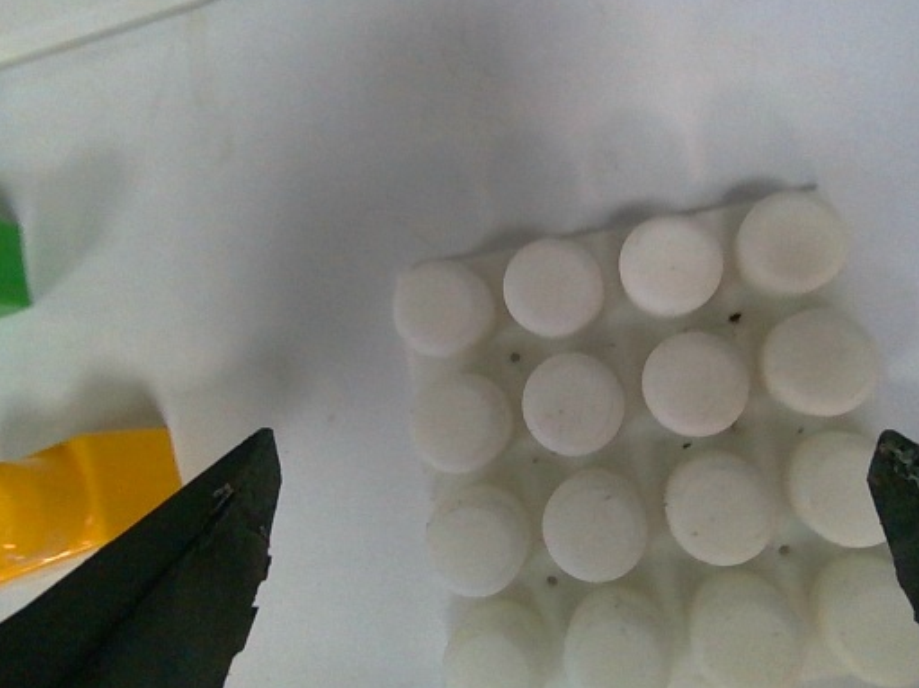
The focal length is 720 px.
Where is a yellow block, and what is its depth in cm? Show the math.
Position in the image: (27, 512)
Edges: (23, 458), (61, 558)
Apparent size = sqrt((61 - 23)^2 + (558 - 458)^2) = 107 px
True size: about 2.8 cm
Distance = focal length * true size / apparent size = 720 * 2.8 / 107 = 18.8 cm
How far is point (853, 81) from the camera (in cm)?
20.2
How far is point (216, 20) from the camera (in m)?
0.24
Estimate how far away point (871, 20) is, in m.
0.20
